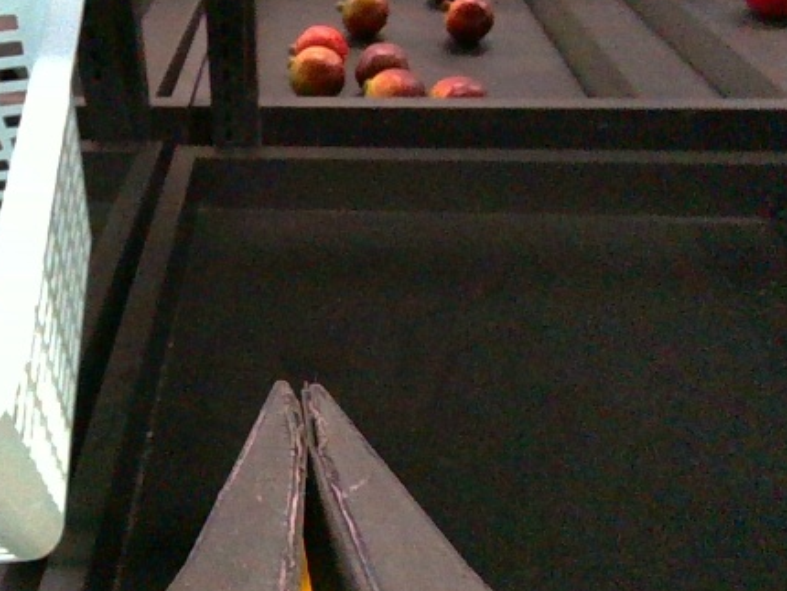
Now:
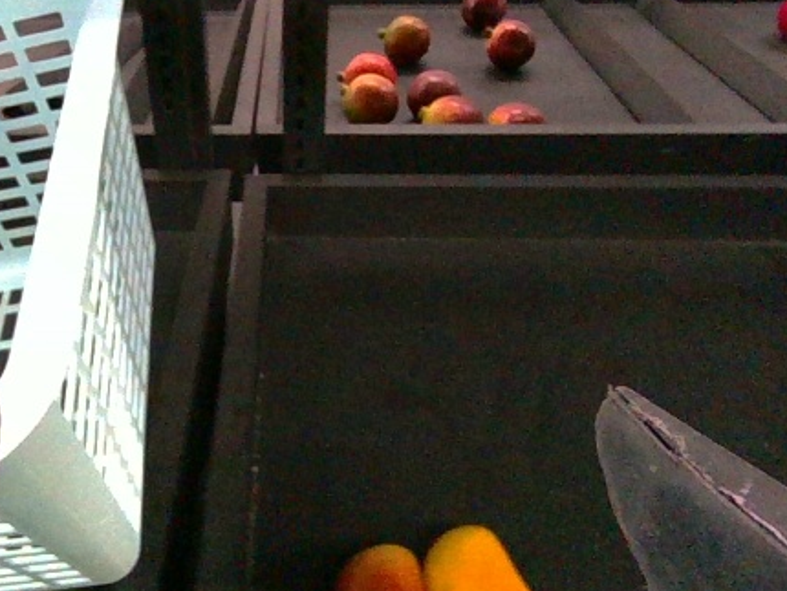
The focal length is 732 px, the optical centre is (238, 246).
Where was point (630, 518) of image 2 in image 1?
on the gripper
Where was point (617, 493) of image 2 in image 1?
on the gripper
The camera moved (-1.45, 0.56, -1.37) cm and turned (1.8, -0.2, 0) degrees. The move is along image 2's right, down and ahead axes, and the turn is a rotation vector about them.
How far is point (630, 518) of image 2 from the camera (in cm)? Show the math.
Match in image 1: it moves with the camera, so can't triangulate
Estimated depth ≈ 9.2 cm
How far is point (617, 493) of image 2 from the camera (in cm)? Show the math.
Match in image 1: it moves with the camera, so can't triangulate
Estimated depth ≈ 9.5 cm
